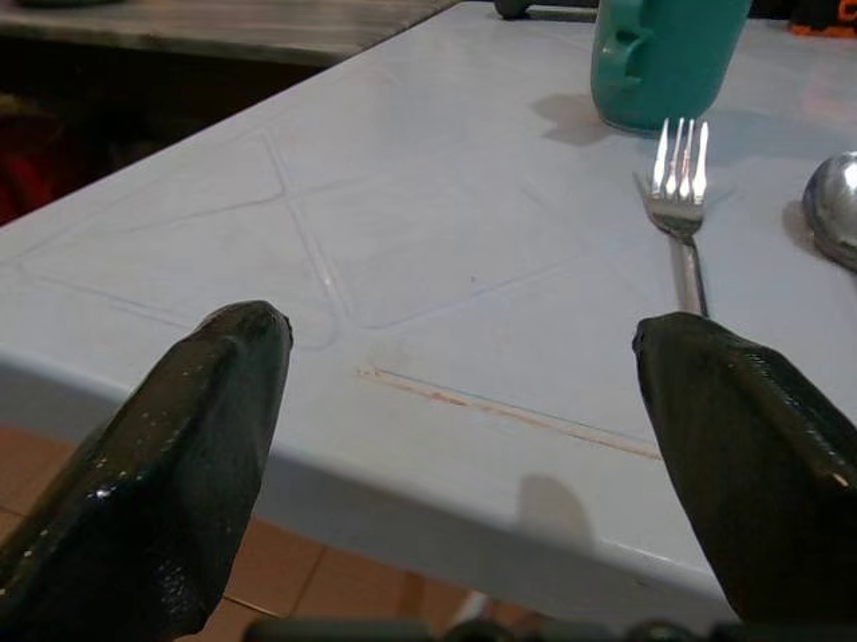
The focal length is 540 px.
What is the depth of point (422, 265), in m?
0.210
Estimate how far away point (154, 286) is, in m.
0.196
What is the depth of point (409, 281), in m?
0.201
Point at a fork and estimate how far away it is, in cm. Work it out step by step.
Position in the image: (676, 193)
Edge pixels: (650, 217), (702, 217)
Size in pixels = 702 − 650 = 52 px
Real size ≈ 2.3 cm
Depth = focal length × real size / size in pixels = 540 × 2.3 / 52 = 23.9 cm
